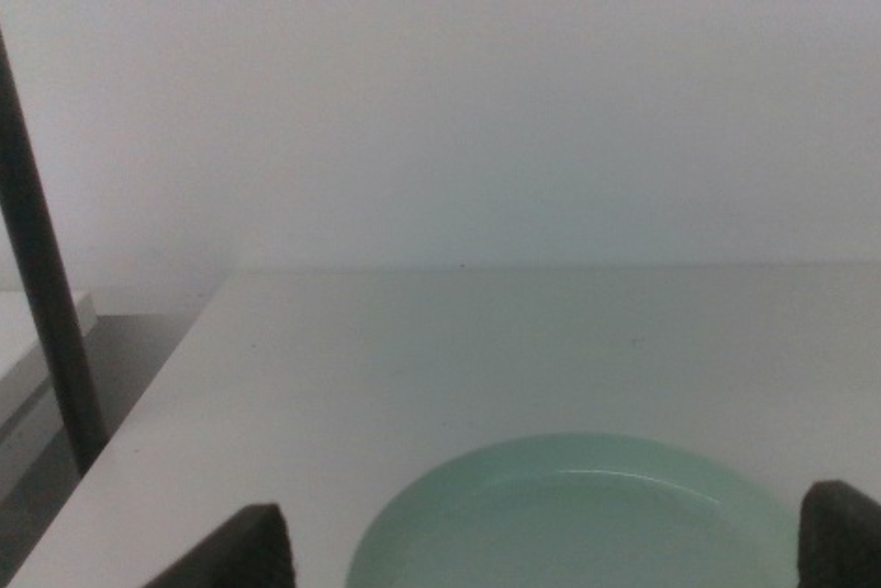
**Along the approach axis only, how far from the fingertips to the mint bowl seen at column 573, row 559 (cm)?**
Around 19.9 centimetres to go.

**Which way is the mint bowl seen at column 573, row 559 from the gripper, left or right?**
Right for the mint bowl seen at column 573, row 559.

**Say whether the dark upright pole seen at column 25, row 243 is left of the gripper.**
yes

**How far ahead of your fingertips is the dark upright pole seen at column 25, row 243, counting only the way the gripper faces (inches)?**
Still 11.1 inches.

